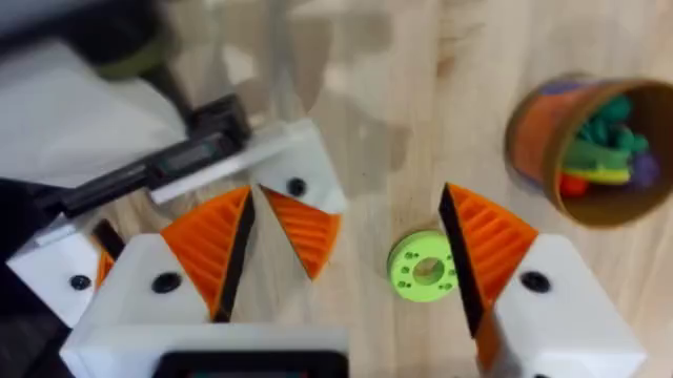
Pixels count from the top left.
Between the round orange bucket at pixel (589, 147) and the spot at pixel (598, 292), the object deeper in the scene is the round orange bucket at pixel (589, 147).
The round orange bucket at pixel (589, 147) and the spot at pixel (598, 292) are 24.5 centimetres apart.
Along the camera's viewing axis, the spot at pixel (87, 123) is 13.4 centimetres out.
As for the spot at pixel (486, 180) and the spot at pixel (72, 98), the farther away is the spot at pixel (486, 180).
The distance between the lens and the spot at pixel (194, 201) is 39.2 centimetres.
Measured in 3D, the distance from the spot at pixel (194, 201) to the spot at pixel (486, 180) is 31.6 centimetres.
